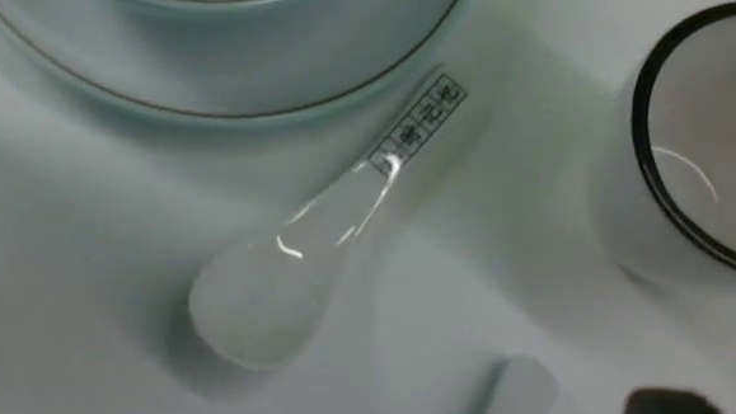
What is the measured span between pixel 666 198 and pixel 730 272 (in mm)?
26

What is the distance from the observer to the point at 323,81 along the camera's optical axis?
362mm

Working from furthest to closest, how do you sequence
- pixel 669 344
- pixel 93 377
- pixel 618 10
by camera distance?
1. pixel 618 10
2. pixel 669 344
3. pixel 93 377

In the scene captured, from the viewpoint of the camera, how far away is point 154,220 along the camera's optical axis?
1.171 ft

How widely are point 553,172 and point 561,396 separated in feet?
0.243

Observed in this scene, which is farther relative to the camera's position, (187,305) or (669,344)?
(669,344)

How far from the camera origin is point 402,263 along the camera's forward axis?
0.368 metres

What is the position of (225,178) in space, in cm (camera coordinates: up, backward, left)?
(0.9, -36.5, 4.5)

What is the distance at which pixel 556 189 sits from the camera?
0.385m

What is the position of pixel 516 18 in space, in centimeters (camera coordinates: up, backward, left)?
(6.6, -40.1, -5.1)

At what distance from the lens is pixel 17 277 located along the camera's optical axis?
0.344 meters

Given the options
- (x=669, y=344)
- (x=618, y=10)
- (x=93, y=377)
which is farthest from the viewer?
(x=618, y=10)

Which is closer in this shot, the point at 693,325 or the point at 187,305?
the point at 187,305

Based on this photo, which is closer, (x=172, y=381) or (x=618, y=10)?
(x=172, y=381)

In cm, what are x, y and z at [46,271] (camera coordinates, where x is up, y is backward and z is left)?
(-2.0, -34.6, 9.8)

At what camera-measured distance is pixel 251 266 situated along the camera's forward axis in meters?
0.351

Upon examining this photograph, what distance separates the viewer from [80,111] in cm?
36.2

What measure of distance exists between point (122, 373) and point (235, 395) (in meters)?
0.034

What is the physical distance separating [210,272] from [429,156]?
3.30 inches

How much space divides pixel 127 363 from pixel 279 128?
89mm

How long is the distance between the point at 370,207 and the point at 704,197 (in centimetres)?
11.1

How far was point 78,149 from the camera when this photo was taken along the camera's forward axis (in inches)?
14.11

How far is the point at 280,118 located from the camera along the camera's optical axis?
355 mm
